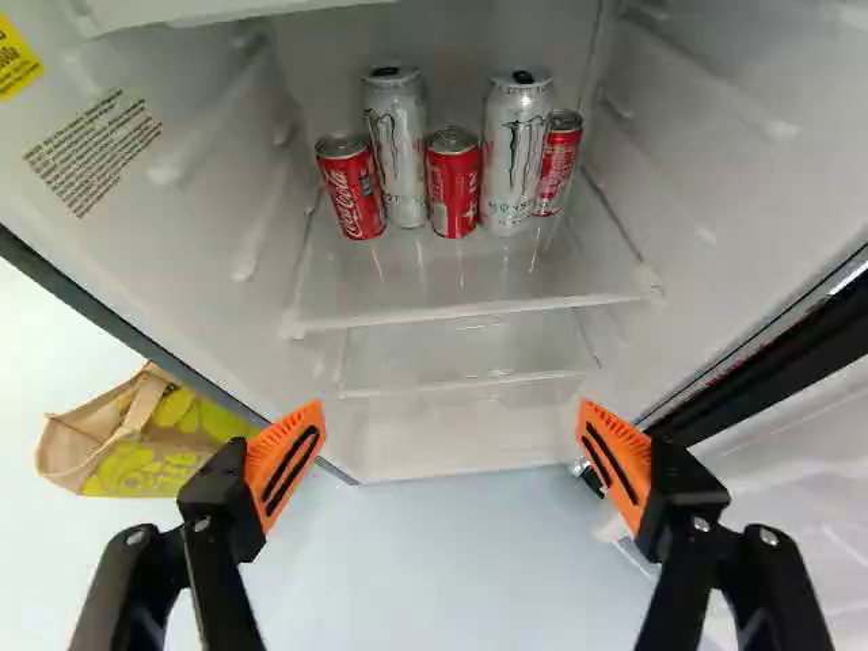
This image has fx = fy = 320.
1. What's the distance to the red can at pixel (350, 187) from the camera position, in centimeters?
34.2 centimeters
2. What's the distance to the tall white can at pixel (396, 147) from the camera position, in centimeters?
32.6 centimeters
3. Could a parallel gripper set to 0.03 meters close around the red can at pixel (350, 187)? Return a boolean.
False
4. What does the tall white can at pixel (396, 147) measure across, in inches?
2.1 inches
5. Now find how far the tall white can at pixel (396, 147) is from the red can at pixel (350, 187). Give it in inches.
2.5 inches
